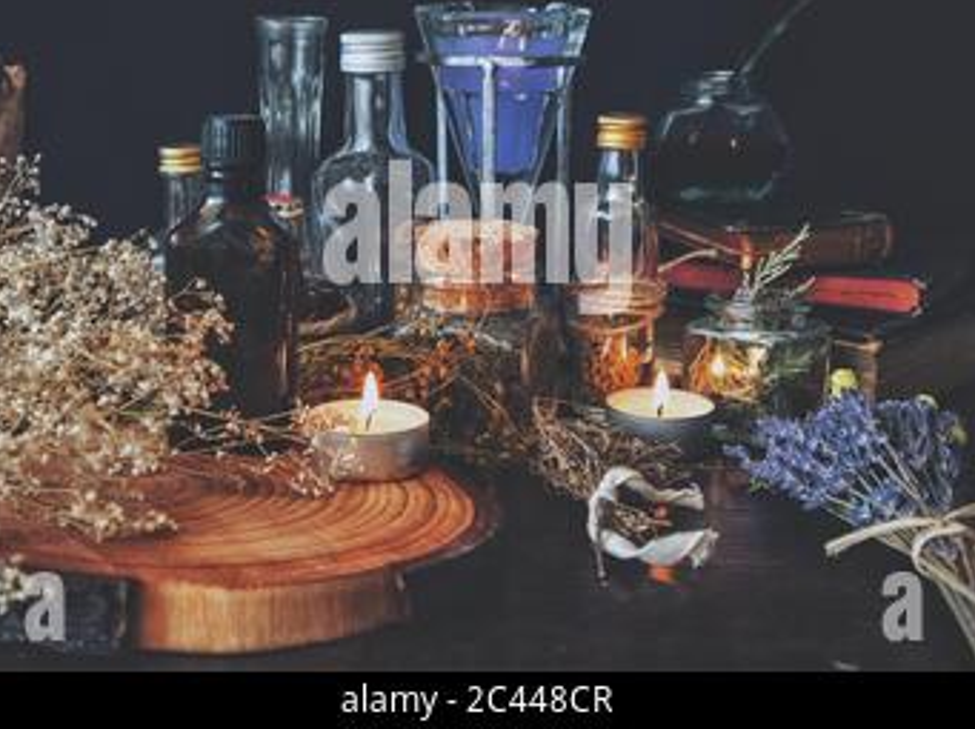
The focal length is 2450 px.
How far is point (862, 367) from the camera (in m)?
0.929
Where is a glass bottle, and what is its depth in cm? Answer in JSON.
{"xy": [244, 267], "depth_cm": 85.2}
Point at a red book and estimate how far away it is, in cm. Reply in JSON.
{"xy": [844, 284], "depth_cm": 96.3}
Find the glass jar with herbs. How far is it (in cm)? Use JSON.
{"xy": [484, 327], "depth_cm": 89.3}
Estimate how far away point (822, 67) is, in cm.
110.0
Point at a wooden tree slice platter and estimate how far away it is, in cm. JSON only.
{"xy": [270, 558], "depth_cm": 74.9}
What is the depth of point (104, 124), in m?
1.099
